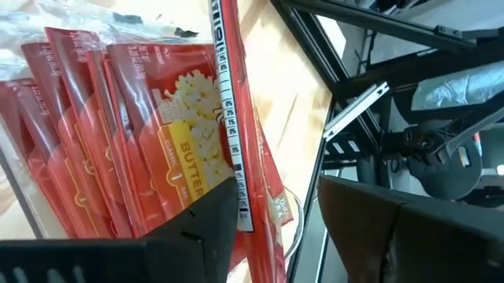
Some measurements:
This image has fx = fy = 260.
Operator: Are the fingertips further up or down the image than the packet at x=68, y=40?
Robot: down
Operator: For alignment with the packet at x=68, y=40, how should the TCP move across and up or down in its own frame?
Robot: left 11.6 cm, then up 6.2 cm
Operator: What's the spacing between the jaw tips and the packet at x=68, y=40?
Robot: 14.4 cm
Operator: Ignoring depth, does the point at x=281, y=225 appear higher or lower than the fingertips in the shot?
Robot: lower
